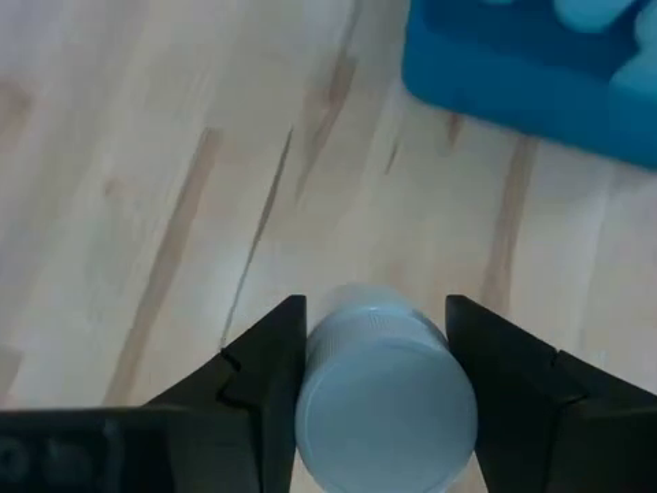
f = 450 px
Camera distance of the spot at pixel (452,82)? 211 millimetres
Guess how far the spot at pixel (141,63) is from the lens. 240 millimetres
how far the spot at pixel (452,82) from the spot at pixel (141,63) 164 millimetres
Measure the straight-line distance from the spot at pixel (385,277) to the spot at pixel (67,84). 196 millimetres
